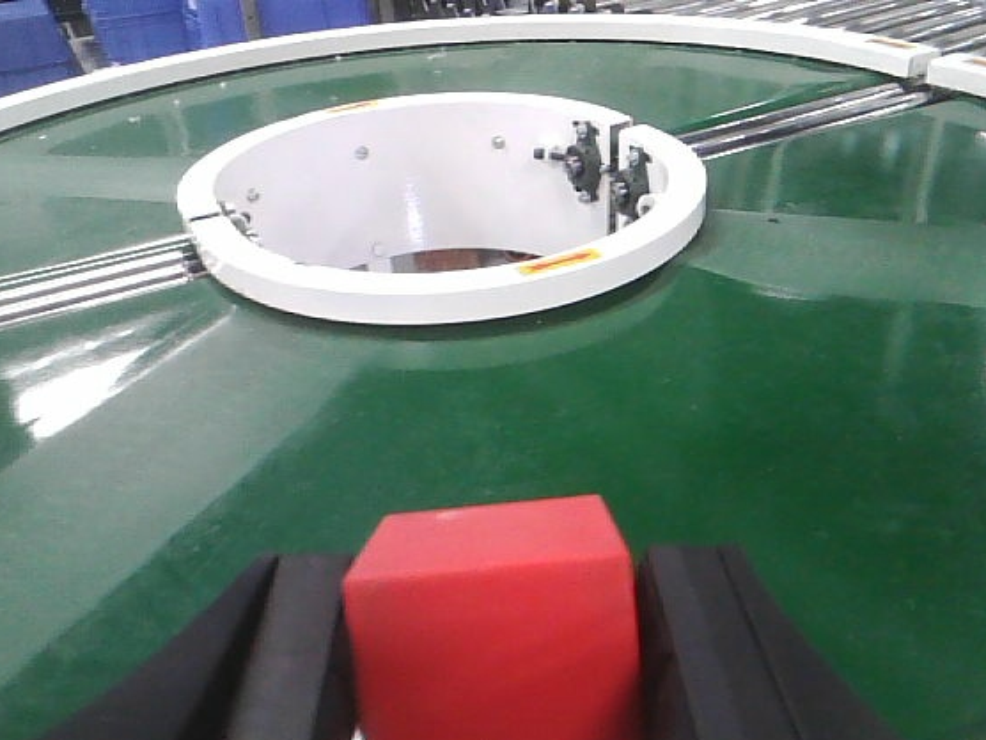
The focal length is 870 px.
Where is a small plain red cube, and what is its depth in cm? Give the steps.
Location: (493, 621)
Endpoints: (357, 685), (638, 660)
Size in the image = sqrt((638 - 357)**2 + (685 - 660)**2) = 282 px
True size ~ 3.5 cm
Distance from the camera = focal length * true size / size in the image = 870 * 3.5 / 282 = 10.8 cm
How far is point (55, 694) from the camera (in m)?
0.473
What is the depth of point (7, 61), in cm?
328.9
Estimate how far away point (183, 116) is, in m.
1.435
